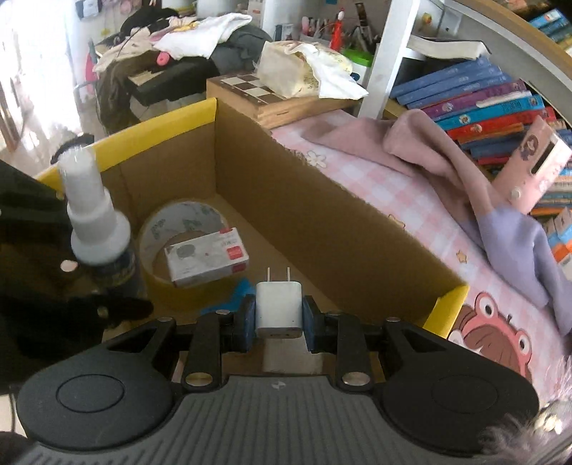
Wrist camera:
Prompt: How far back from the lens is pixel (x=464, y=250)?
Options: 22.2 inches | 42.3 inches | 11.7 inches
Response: 11.7 inches

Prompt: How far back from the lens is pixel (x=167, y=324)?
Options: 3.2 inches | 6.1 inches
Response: 3.2 inches

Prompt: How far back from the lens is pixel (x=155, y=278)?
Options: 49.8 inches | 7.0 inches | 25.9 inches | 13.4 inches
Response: 7.0 inches

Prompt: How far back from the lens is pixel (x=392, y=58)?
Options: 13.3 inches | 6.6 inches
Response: 13.3 inches

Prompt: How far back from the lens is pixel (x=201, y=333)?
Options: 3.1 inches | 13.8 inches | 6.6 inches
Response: 3.1 inches

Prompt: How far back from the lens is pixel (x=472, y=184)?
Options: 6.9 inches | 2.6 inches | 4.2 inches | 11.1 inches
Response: 11.1 inches

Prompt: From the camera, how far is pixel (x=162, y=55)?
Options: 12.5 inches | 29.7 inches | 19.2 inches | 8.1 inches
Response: 19.2 inches

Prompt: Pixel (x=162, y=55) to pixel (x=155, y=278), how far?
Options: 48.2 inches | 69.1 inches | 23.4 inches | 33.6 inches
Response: 23.4 inches

